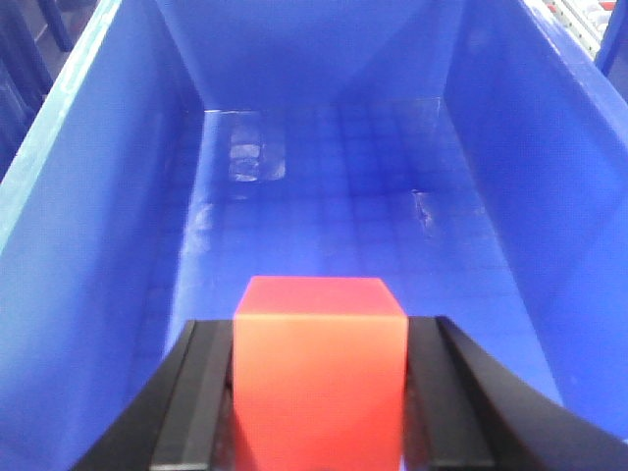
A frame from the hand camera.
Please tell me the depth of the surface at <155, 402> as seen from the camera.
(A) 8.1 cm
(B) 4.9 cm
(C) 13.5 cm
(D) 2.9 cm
(A)
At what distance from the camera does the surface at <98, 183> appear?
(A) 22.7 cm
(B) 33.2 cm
(B)
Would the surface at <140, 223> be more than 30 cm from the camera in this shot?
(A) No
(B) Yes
(B)
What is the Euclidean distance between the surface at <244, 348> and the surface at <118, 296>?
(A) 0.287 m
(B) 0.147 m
(A)
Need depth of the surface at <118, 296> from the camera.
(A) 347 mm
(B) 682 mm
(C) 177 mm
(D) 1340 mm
(A)
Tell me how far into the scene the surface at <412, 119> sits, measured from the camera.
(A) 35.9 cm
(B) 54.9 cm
(B)
